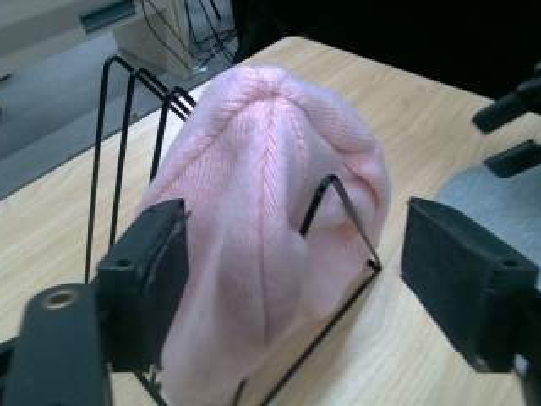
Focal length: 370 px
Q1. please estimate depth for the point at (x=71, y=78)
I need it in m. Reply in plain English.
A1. Along the camera's viewing axis, the point at (x=71, y=78) is 1.701 m out.

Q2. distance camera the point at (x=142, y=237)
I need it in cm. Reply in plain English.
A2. Along the camera's viewing axis, the point at (x=142, y=237) is 8.1 cm out.

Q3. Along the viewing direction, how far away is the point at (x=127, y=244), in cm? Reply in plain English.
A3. Seen from the camera, the point at (x=127, y=244) lies at a depth of 7.8 cm.

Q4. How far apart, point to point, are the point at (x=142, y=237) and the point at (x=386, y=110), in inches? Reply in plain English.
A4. The straight-line distance between the point at (x=142, y=237) and the point at (x=386, y=110) is 17.2 in.

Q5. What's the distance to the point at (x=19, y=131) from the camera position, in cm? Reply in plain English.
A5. In camera coordinates, the point at (x=19, y=131) has a depth of 143.7 cm.

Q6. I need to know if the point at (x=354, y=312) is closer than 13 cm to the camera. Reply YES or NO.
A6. NO

